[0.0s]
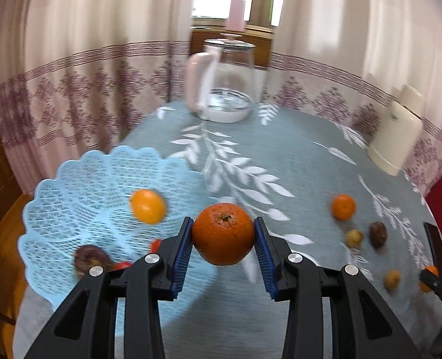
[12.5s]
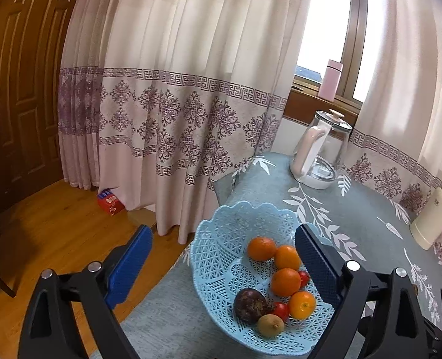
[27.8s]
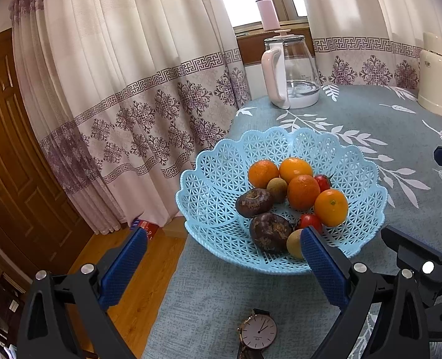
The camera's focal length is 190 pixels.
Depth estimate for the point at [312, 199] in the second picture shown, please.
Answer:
about 418 mm
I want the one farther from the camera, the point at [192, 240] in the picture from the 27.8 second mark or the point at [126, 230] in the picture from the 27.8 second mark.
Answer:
the point at [126, 230] in the picture from the 27.8 second mark
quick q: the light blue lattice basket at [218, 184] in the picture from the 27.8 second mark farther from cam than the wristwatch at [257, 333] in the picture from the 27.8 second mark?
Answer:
yes
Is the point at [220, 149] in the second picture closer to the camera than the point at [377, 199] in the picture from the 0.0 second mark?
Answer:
no
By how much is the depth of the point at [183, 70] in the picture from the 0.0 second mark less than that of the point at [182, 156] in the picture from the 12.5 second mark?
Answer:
268 mm
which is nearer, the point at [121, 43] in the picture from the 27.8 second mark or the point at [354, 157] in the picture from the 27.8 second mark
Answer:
the point at [354, 157] in the picture from the 27.8 second mark
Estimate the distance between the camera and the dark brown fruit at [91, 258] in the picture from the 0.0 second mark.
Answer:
about 136 mm
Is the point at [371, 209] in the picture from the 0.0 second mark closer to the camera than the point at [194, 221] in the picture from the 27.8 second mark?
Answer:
no
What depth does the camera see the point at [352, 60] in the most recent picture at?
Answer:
about 456 mm
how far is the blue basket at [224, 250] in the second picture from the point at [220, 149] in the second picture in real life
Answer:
about 536 mm
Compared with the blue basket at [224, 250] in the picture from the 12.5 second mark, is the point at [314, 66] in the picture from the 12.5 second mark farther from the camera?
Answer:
yes
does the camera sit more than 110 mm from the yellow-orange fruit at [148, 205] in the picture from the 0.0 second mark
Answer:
yes
